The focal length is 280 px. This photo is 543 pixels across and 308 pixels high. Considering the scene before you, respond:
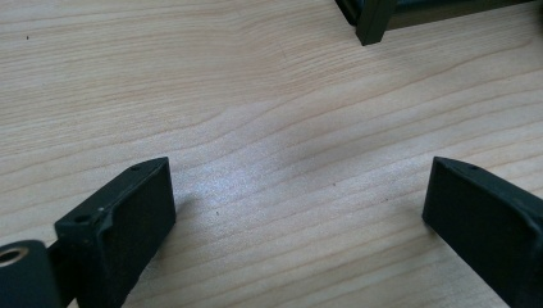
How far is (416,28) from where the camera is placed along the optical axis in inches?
6.72

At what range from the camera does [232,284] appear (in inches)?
4.54

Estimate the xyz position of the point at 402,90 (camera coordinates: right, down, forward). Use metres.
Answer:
(0.073, -0.036, 0.154)

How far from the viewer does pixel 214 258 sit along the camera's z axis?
11.9 centimetres

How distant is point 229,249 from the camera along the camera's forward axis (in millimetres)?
120

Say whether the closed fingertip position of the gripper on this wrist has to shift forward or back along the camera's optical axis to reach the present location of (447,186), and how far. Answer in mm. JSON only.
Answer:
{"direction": "back", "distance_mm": 27}

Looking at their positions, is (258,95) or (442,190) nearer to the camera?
(442,190)

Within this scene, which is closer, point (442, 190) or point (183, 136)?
point (442, 190)

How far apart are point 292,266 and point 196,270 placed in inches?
1.60

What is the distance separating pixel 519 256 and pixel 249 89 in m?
0.127

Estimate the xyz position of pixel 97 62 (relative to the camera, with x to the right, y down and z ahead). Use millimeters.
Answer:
(-98, -52, 156)

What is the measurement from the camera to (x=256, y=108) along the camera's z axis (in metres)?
0.148

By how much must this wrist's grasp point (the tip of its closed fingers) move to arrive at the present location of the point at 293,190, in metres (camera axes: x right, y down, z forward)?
(0.001, 0.010, 0.018)

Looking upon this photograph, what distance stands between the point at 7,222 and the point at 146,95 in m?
0.083

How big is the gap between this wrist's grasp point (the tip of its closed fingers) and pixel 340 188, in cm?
3.1

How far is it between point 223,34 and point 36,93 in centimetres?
10.6

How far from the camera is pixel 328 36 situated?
16.8 centimetres

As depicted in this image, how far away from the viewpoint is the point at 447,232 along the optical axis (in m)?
0.090

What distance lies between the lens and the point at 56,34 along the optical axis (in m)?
0.163

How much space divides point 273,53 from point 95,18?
0.111m

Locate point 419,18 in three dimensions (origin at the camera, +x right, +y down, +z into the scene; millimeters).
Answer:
(87, -80, 163)

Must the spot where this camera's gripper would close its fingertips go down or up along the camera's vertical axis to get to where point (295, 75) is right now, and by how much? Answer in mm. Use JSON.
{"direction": "up", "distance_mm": 52}

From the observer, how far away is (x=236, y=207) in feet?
0.418

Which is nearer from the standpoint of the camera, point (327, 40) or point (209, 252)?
point (209, 252)

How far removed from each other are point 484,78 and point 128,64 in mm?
202
